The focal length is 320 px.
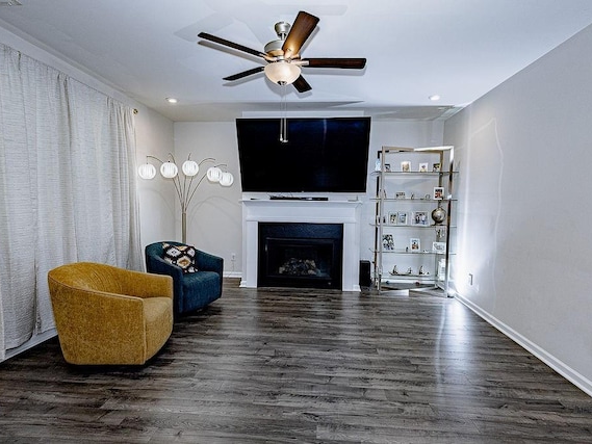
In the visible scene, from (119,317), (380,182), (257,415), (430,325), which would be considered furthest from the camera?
(380,182)

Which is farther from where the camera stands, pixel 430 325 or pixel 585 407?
pixel 430 325

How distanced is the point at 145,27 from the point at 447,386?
3726 mm

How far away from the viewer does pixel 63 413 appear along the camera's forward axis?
205 centimetres

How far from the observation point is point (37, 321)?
9.74 feet

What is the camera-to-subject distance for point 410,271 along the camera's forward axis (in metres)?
5.39

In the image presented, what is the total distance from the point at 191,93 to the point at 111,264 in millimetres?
2413

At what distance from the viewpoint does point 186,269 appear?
13.4 ft

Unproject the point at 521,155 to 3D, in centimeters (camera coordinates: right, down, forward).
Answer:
(234, -69, 327)

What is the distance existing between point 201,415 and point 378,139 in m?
4.77

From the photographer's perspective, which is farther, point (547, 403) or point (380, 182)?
point (380, 182)

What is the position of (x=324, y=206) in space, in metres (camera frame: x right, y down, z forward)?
(0.45, -0.25, 5.06)

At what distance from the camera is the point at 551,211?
2806 millimetres

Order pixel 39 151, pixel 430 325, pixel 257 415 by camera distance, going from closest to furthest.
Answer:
pixel 257 415 → pixel 39 151 → pixel 430 325

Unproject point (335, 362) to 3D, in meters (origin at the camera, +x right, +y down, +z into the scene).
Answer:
(0.35, 1.22, 2.75)

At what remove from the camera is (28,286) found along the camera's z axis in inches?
112

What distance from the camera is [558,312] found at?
8.89ft

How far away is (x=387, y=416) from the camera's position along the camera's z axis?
206cm

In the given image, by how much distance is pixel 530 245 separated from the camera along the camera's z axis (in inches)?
122

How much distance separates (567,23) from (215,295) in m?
4.31

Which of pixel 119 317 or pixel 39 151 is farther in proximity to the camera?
pixel 39 151

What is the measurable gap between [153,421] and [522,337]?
3364 mm

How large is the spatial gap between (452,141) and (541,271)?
2.73 metres
